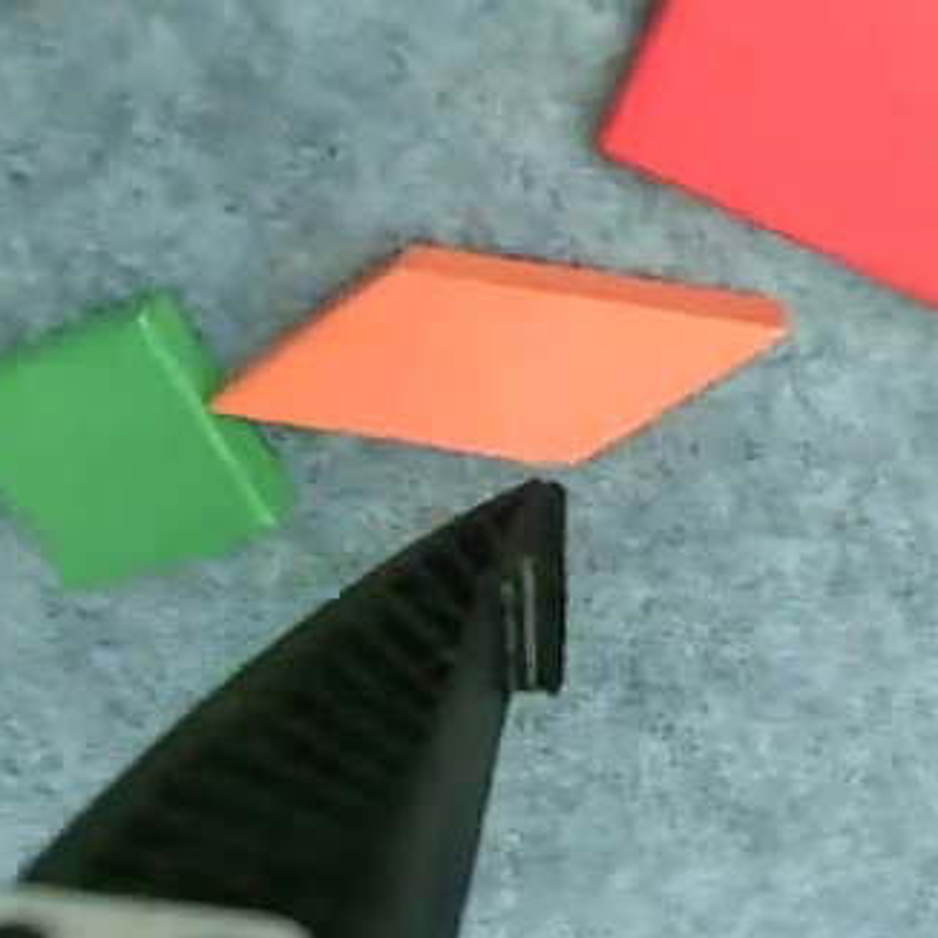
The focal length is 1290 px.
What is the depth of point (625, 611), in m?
0.19
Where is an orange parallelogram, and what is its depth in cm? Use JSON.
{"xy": [502, 349], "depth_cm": 16.6}
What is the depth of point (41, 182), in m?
0.17
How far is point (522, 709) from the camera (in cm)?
20.2
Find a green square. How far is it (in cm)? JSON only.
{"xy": [116, 441], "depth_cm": 17.5}
